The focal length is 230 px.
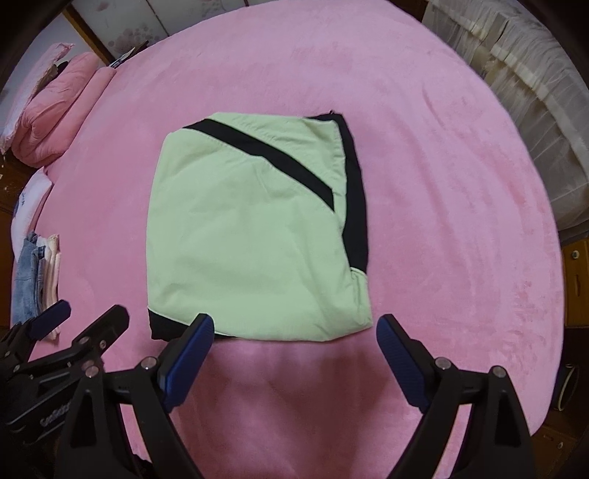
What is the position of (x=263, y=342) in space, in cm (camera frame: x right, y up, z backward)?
(-3.5, -9.7, -22.8)

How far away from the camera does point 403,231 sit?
22.3cm

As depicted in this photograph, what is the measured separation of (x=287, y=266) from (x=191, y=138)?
241 millimetres

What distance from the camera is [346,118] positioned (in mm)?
271

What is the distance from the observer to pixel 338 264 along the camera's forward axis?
22.6 cm

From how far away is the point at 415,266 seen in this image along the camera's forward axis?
0.699 ft

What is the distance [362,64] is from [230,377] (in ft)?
1.768

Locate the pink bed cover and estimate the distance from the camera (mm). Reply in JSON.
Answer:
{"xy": [460, 221], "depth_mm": 209}

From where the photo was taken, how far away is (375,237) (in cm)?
22.9

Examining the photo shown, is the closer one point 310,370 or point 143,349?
point 310,370

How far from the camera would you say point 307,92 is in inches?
11.71

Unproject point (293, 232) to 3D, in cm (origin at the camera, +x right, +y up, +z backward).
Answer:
(-0.2, 2.1, -24.3)

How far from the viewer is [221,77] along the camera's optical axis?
359 mm

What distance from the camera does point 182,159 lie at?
277 mm

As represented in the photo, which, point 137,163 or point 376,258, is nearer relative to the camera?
point 376,258

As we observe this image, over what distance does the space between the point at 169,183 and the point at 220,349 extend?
9.16 inches

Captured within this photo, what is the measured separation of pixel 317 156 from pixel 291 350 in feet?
0.750

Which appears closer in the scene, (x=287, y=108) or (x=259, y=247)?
(x=259, y=247)

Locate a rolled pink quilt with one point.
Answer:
[55, 111]
